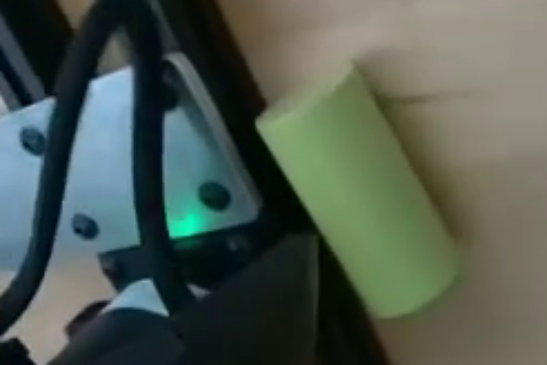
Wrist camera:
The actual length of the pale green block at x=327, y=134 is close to 0.062m.
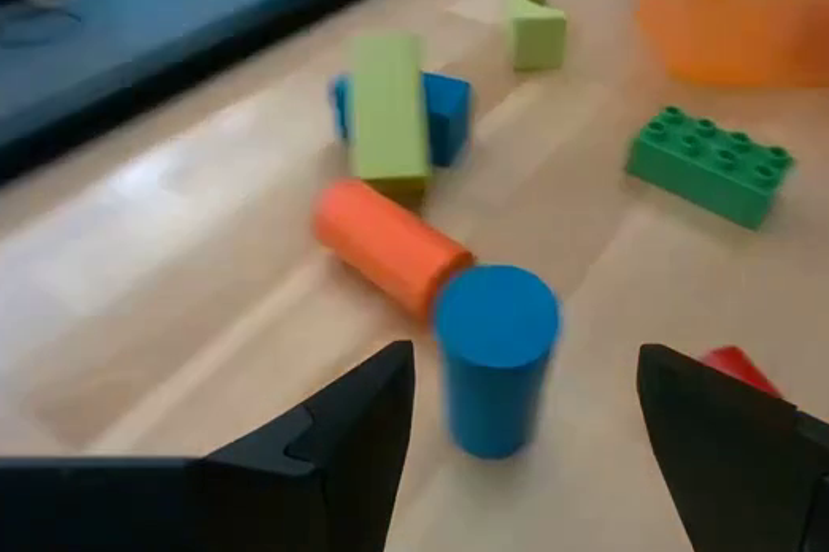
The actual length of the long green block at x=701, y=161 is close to 0.060m.
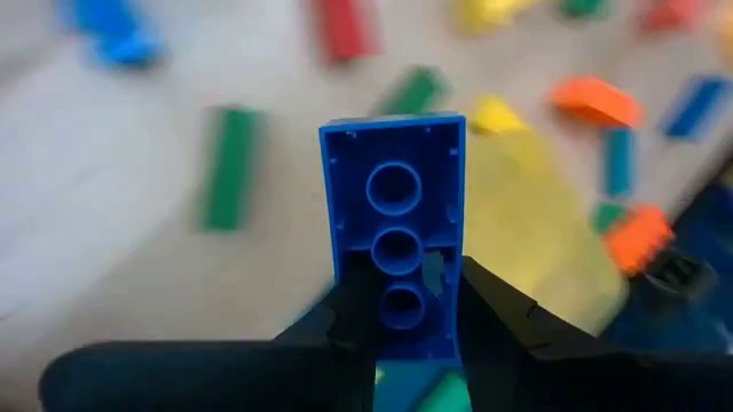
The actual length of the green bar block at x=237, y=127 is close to 0.073m.
